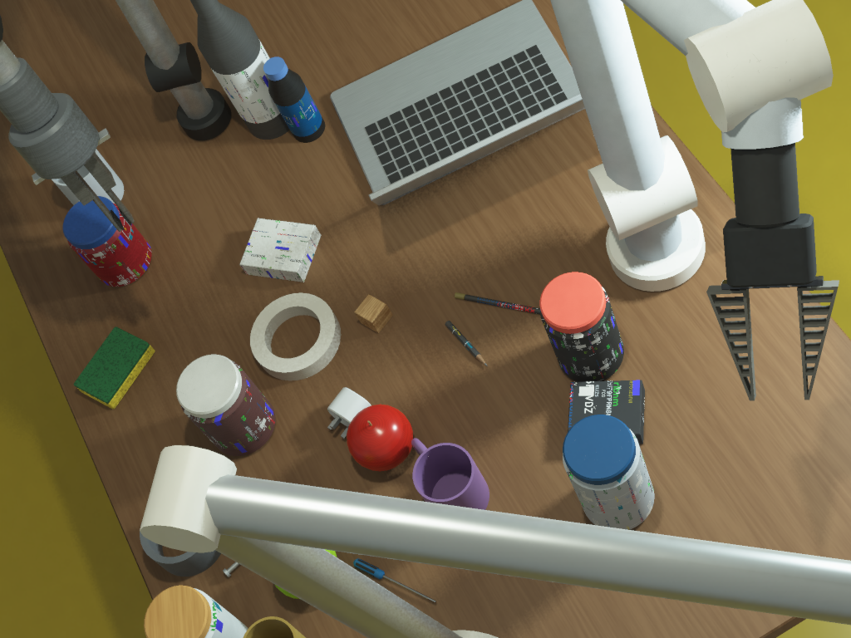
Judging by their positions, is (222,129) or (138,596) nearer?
(222,129)

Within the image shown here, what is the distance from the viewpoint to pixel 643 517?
1.617 meters

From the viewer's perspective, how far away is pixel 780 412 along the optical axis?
5.412ft

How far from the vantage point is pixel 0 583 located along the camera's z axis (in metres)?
2.600

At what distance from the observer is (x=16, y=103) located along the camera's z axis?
1.522 metres

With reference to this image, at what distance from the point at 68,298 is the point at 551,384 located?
0.708m

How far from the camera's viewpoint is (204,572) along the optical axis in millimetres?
1743

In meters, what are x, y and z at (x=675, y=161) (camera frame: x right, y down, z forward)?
(0.283, -0.178, 1.627)

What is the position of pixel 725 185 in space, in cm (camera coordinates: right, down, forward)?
(54.3, -24.2, 260.4)

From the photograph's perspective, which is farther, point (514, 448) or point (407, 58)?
point (407, 58)

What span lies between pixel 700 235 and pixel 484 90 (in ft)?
1.306

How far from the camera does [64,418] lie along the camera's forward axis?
273.8 centimetres

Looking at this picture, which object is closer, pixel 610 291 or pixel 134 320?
pixel 610 291

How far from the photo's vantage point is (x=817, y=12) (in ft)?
8.970

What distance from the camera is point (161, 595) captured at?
1585 millimetres

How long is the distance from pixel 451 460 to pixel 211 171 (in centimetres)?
61.6

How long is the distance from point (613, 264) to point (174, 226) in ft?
2.092
